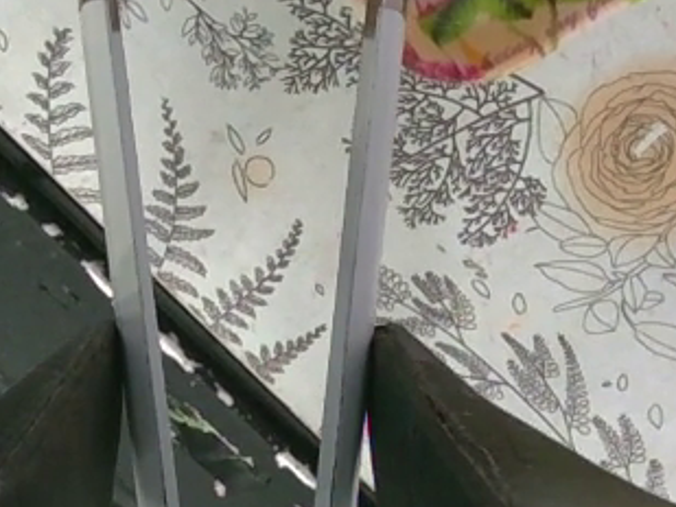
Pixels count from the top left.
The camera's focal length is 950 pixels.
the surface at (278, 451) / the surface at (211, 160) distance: 8.0 centimetres
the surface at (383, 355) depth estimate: 13.0 centimetres
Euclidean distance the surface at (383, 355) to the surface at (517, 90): 11.0 centimetres
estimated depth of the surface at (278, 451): 25.1 centimetres
